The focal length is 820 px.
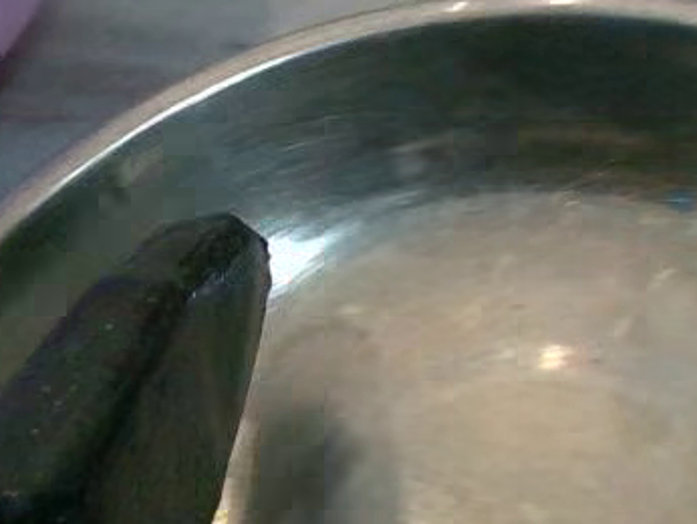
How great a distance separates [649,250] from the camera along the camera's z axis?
122 mm

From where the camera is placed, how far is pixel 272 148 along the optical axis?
12.4 centimetres

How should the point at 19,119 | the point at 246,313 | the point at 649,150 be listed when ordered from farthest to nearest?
the point at 19,119 → the point at 649,150 → the point at 246,313

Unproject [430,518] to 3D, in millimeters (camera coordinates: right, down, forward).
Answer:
(11, 34, 110)

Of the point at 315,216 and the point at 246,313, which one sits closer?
the point at 246,313

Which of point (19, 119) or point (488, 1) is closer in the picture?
point (488, 1)

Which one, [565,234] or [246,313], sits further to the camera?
[565,234]

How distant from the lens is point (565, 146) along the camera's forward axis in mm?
123

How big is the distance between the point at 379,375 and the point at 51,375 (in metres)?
0.062

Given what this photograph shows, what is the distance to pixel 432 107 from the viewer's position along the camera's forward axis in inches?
4.83

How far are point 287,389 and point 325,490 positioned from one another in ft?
0.053

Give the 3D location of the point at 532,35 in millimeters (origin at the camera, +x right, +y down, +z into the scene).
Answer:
(27, -33, 114)

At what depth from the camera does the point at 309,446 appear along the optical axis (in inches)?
4.66

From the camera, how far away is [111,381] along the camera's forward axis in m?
0.067

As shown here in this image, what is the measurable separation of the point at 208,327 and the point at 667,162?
0.076 metres

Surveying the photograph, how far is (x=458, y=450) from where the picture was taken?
4.50 inches

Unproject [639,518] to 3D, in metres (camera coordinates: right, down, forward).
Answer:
(0.038, 0.033, 0.104)

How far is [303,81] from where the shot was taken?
0.119 m

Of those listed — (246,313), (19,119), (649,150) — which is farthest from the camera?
(19,119)

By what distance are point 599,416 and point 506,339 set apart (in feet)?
0.057

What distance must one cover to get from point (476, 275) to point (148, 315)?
64mm

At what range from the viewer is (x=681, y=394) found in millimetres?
113
